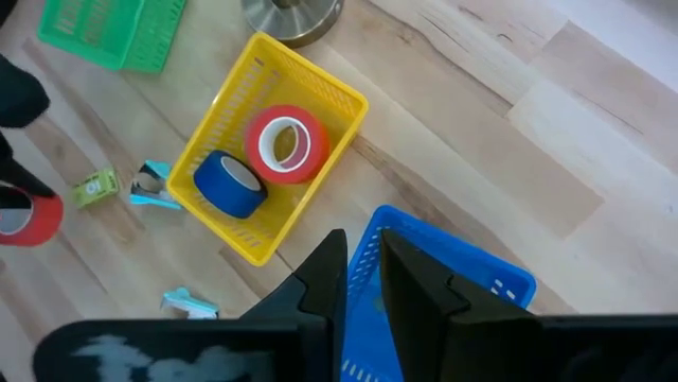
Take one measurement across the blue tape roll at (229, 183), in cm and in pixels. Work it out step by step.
True span: about 5.7 cm
Edges: (203, 162), (256, 207)
Span in the image = sqrt((256 - 203)^2 + (207 - 162)^2) = 70 px
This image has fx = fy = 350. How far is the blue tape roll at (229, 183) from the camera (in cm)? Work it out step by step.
Depth = focal length * true span / span in the image = 350 * 5.7 / 70 = 28.5 cm
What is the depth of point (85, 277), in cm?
38.5
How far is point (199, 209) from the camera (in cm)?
28.4
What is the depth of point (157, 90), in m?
0.36
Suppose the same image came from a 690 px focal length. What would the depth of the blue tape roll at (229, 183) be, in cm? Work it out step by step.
Depth = focal length * true span / span in the image = 690 * 5.7 / 70 = 56.2 cm
